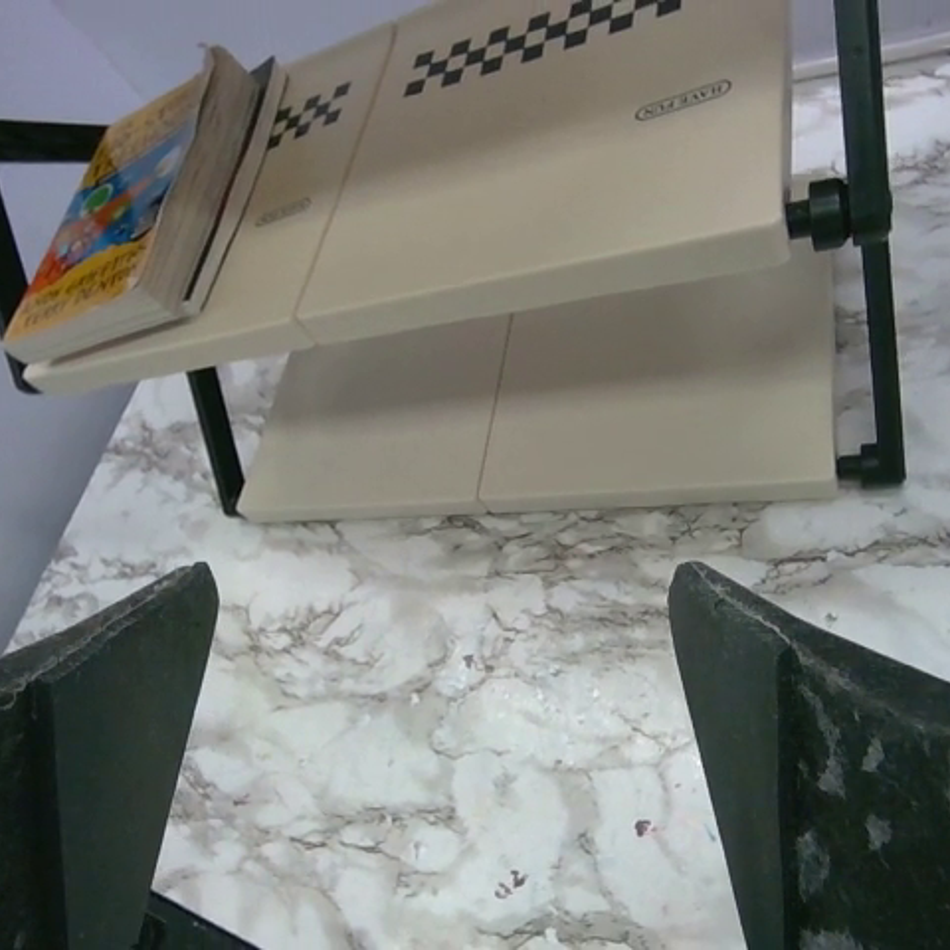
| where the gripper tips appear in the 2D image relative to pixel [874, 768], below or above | above |
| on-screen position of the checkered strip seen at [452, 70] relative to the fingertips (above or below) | above |
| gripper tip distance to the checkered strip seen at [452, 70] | 37.6 centimetres |
